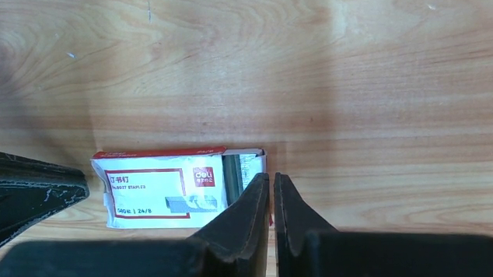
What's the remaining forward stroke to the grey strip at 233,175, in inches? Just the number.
0.3

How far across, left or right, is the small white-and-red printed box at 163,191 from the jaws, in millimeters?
left by 46

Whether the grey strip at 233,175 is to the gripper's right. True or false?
False.

